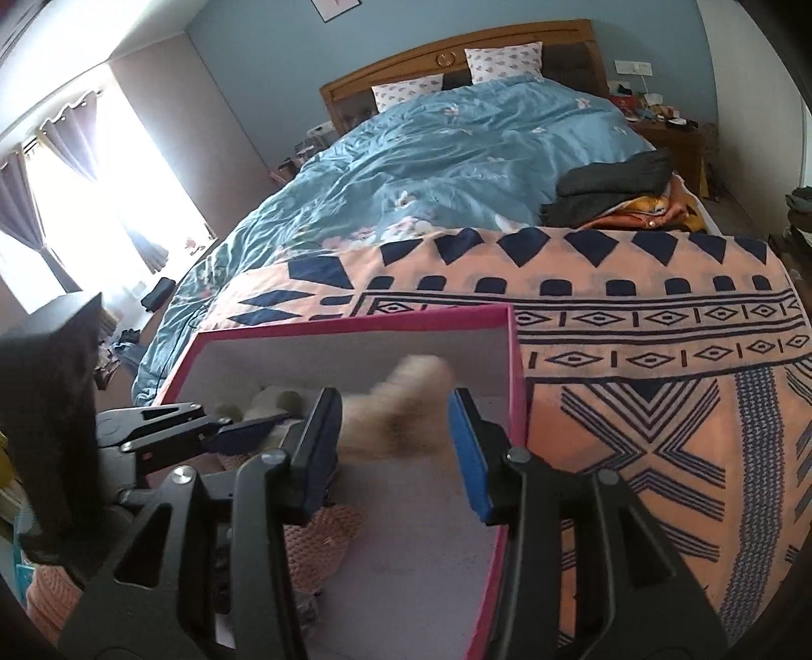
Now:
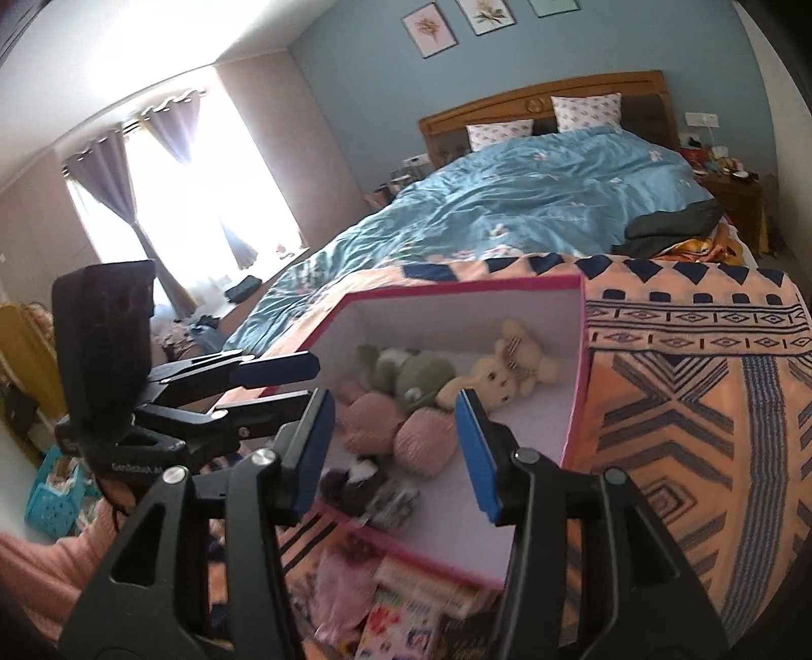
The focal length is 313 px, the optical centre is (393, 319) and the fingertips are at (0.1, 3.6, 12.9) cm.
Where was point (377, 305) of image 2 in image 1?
[242, 345]
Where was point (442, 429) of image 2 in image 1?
[327, 531]
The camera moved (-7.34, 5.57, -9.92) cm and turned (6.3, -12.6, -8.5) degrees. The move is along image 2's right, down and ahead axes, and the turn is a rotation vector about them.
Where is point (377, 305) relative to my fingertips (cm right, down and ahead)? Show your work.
In image 1: (242, 345)
Lens distortion: too large to triangulate
Depth ≈ 39.1 cm
Right of the camera = (x - centre x) × depth / focal length = (377 - 393) × 39.1 / 313 = -2.0 cm
Down from the camera = (y - centre y) × depth / focal length = (305 - 319) × 39.1 / 313 = -1.7 cm
Offset = (right, down, depth) - fingertips = (-2.0, -1.7, 39.1) - (0.1, 3.6, 12.9) = (-2.1, -5.3, 26.2) cm
Would the fingertips close on that exact spot? no
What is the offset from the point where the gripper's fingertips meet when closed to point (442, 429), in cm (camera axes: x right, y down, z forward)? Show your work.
In image 1: (327, 531)
Lens distortion: too large to triangulate
Depth ≈ 24.1 cm
Right of the camera ≈ 4.0 cm
Down from the camera ≈ 9.0 cm
Offset = (right, down, depth) - fingertips = (4.0, 9.0, 24.1) - (0.1, 3.6, 12.9) = (3.9, 5.4, 11.2) cm
Would the fingertips close on that exact spot? no
